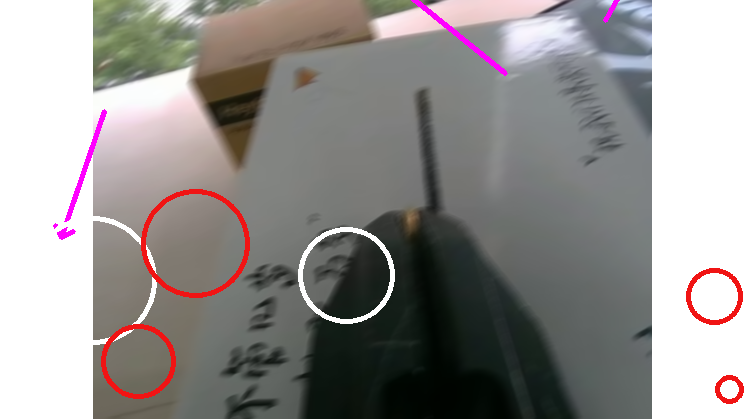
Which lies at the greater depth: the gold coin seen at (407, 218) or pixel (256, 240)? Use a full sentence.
For the gold coin seen at (407, 218) versus pixel (256, 240), the deeper object is pixel (256, 240).
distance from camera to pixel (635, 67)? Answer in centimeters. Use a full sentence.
The picture puts pixel (635, 67) at a depth of 27.4 centimetres.
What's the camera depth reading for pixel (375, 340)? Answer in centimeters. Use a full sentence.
In this image, the depth of pixel (375, 340) is roughly 6.2 centimetres.
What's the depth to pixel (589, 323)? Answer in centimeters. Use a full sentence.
Measured from the camera, pixel (589, 323) is 9.6 centimetres away.
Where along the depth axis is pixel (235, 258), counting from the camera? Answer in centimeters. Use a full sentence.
Looking through the camera, pixel (235, 258) is about 11.8 centimetres away.
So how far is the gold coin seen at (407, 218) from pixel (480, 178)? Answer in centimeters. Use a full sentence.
The vector from the gold coin seen at (407, 218) to pixel (480, 178) has a length of 3.8 centimetres.
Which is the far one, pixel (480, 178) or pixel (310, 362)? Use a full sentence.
From the camera's viewpoint, the farther of pixel (480, 178) and pixel (310, 362) is pixel (480, 178).
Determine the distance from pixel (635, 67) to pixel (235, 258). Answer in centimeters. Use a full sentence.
The straight-line distance between pixel (635, 67) and pixel (235, 258) is 26.5 centimetres.
